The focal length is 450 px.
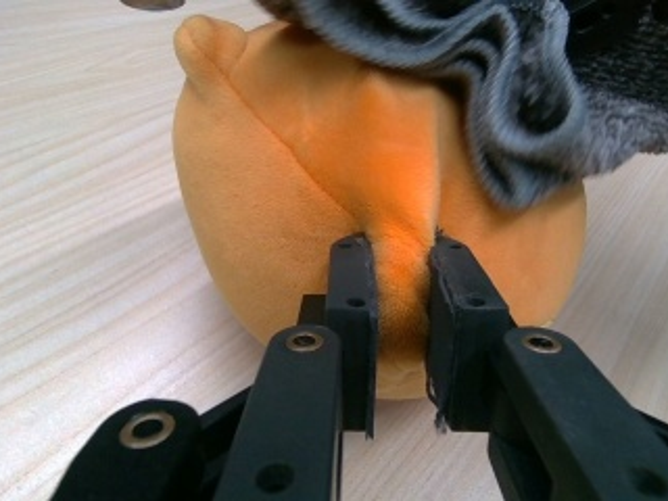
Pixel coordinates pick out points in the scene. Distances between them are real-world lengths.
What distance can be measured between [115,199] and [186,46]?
13.0 centimetres

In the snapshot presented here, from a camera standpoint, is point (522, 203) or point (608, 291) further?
point (608, 291)

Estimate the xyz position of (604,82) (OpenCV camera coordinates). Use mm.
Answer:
(77, -48, 125)

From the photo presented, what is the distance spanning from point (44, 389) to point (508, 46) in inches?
6.84

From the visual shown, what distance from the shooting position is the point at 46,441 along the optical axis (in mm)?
141

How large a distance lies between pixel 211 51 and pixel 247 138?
2.3 centimetres

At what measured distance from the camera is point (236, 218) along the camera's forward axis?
0.10m

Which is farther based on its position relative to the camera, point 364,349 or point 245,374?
point 245,374

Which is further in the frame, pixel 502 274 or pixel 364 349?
pixel 502 274

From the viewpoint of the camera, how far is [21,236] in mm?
193

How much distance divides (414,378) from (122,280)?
13.3cm

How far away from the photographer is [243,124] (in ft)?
0.35

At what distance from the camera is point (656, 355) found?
190mm

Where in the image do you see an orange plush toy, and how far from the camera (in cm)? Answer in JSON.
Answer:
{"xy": [332, 178], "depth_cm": 10.0}

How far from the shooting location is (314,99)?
0.355 feet

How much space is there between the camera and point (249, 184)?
4.08 inches

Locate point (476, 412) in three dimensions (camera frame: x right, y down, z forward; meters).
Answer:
(0.025, 0.029, 0.079)

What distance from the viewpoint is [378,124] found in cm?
11.5
